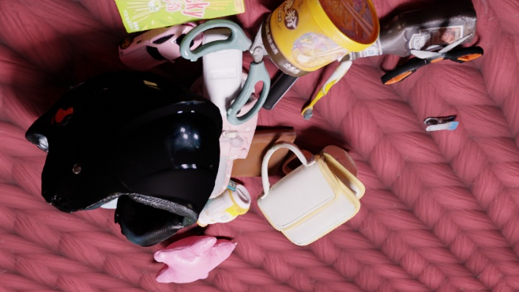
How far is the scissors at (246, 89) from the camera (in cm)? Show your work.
Opposite edges: (197, 25), (259, 111)
Real size across the line of sight ≈ 14.5 cm
Size in the image = √((259 - 197)² + (111 - 25)²) = 106 px
Focal length ≈ 720 px
Depth = focal length × real size / size in the image = 720 × 14.5 / 106 = 98.5 cm
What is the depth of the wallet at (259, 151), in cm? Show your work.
Opposite edges: (231, 176), (293, 129)
Real size across the line of sight ≈ 13.3 cm
Size in the image = √((293 - 231)² + (176 - 129)²) = 78 px
Depth = focal length × real size / size in the image = 720 × 13.3 / 78 = 122.8 cm
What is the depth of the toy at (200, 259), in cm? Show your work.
Opposite edges: (153, 255), (235, 246)
Real size across the line of sight ≈ 17.0 cm
Size in the image = √((235 - 153)² + (255 - 246)²) = 82 px
Depth = focal length × real size / size in the image = 720 × 17.0 / 82 = 149.3 cm
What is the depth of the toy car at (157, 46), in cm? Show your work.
Opposite edges: (118, 50), (196, 24)
Real size across the line of sight ≈ 11.1 cm
Size in the image = √((196 - 118)² + (50 - 24)²) = 82 px
Depth = focal length × real size / size in the image = 720 × 11.1 / 82 = 97.5 cm
